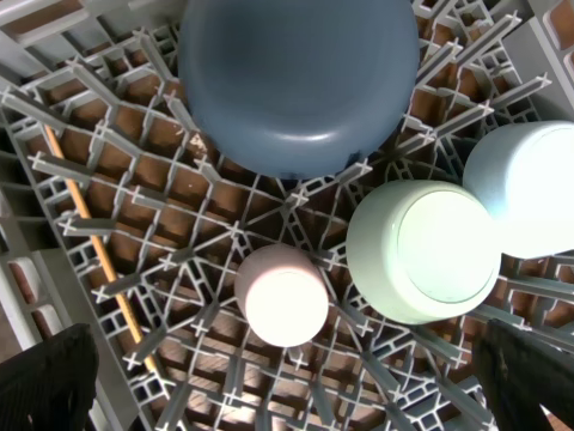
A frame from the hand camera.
### Find the distance between the spot at (91, 116) and the camera.
36.0 centimetres

### From where this photo was taken, how far away is the spot at (79, 225)?
30.3 centimetres

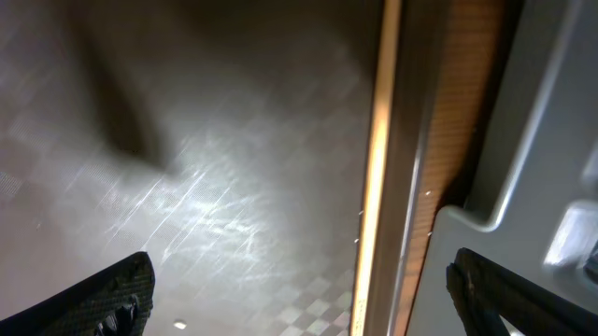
### Find the distance between the spot at (521, 186) and the camera.
13.3 centimetres

### From where this photo was taken, how far away is the spot at (206, 105)?
12.1 centimetres

